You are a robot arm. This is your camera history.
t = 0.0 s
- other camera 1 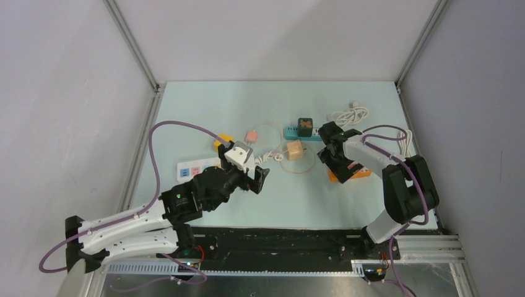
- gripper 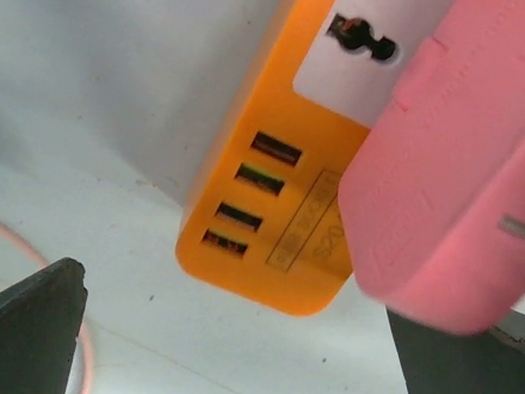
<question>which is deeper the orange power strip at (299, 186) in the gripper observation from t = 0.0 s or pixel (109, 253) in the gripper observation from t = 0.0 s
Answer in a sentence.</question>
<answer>Of the orange power strip at (299, 186) in the gripper observation from t = 0.0 s and pixel (109, 253) in the gripper observation from t = 0.0 s, the one with the larger depth is pixel (109, 253) in the gripper observation from t = 0.0 s.</answer>
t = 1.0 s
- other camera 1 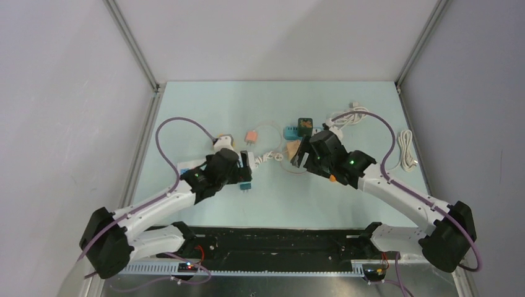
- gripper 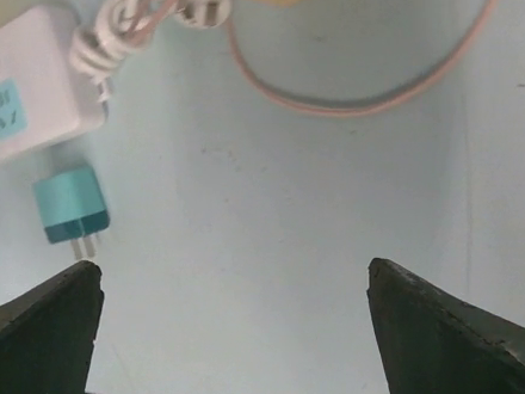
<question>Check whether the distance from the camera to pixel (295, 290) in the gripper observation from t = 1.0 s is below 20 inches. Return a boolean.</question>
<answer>True</answer>
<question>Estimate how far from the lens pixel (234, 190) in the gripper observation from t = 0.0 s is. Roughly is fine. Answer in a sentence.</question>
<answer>As far as I can tell, pixel (234, 190) in the gripper observation from t = 0.0 s is 5 inches from the camera.</answer>
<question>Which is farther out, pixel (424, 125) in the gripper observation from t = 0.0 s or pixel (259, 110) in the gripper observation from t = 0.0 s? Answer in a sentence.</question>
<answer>As for pixel (424, 125) in the gripper observation from t = 0.0 s and pixel (259, 110) in the gripper observation from t = 0.0 s, the farther away is pixel (259, 110) in the gripper observation from t = 0.0 s.</answer>
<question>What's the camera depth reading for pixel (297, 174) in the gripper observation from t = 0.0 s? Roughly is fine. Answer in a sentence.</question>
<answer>From where the picture was taken, pixel (297, 174) in the gripper observation from t = 0.0 s is about 5 inches away.</answer>
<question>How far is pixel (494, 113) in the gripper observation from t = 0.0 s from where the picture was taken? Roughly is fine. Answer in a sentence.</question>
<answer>Pixel (494, 113) in the gripper observation from t = 0.0 s sits 3 inches from the camera.</answer>
